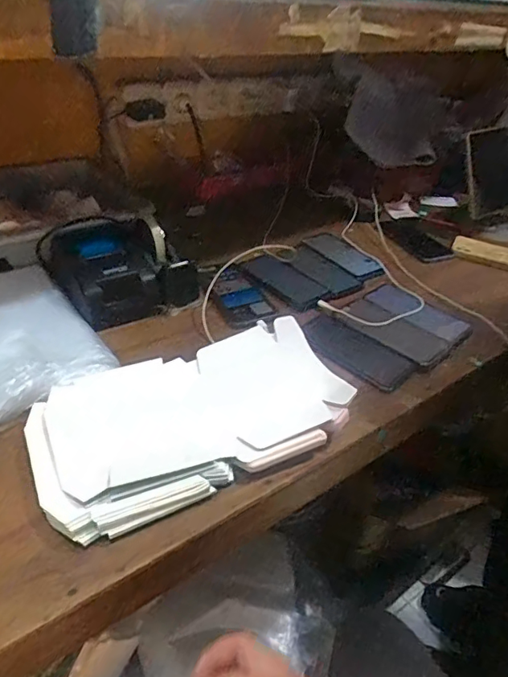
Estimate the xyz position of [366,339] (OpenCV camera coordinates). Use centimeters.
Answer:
(15.5, 0.2, 70.9)

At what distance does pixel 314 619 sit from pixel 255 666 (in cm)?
55.7

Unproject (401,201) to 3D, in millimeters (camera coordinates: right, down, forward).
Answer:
(303, -282, 1059)

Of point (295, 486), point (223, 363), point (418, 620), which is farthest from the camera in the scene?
point (418, 620)

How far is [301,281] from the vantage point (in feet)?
2.695

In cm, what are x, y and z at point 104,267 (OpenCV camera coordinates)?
(-20.4, -9.7, 70.2)

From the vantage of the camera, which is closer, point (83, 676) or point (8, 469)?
point (8, 469)

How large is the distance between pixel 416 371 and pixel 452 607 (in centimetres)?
75.2

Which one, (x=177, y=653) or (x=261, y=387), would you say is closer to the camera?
(x=261, y=387)

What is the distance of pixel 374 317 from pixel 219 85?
1.300ft

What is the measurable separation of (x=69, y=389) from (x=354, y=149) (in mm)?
750

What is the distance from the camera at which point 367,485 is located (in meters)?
1.012

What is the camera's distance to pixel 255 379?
2.016 ft

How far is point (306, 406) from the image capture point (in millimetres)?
575

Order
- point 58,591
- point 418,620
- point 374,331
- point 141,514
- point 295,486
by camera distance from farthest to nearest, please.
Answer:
1. point 418,620
2. point 374,331
3. point 295,486
4. point 141,514
5. point 58,591

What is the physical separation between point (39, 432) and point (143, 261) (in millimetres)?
290

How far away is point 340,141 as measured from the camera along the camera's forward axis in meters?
1.007

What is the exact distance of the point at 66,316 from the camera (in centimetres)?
68.2

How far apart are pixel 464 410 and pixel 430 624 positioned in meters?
0.579

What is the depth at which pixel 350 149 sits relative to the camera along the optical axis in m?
1.024

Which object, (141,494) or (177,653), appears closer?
(141,494)

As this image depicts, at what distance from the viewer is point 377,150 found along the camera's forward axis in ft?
3.312

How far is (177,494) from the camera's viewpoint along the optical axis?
479 mm
